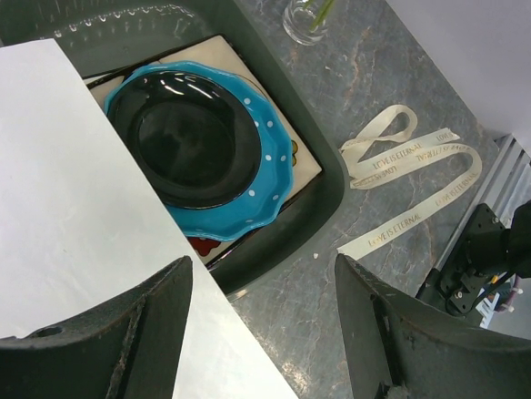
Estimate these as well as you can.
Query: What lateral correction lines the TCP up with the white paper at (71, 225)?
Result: Close to 6.2 in left.
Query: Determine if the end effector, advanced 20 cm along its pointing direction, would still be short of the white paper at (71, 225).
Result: no
